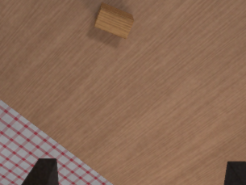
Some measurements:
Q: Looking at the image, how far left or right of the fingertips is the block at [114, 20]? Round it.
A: 2 cm left.
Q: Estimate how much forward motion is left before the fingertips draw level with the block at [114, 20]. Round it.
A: 29 cm.
